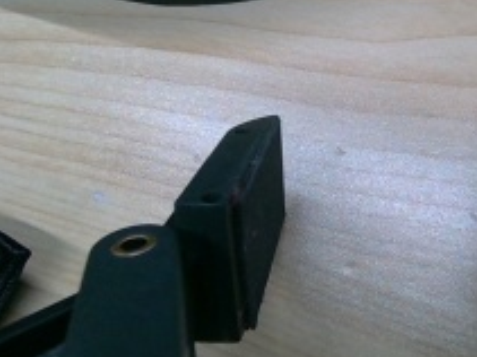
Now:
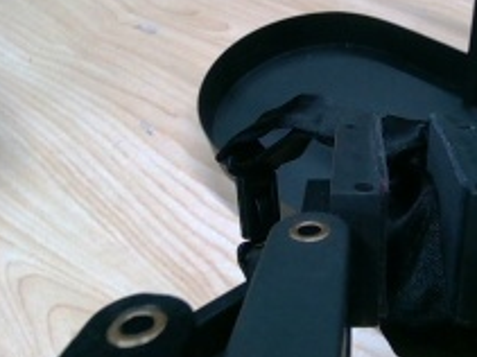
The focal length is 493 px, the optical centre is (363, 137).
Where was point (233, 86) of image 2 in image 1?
out of view
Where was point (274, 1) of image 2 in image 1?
out of view
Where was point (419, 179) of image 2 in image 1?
moved
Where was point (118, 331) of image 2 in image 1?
on the gripper
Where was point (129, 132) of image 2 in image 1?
out of view
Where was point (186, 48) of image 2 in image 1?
out of view
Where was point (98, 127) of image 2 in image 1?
out of view
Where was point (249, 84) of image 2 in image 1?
out of view
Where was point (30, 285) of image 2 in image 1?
out of view
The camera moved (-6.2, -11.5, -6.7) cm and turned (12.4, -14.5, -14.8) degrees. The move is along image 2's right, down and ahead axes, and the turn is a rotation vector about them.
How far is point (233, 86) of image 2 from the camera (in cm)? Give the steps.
Match in image 1: out of view, so can't triangulate
Estimated depth ≈ 35.4 cm
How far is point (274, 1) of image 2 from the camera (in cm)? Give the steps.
Match in image 1: out of view, so can't triangulate
Estimated depth ≈ 43.6 cm
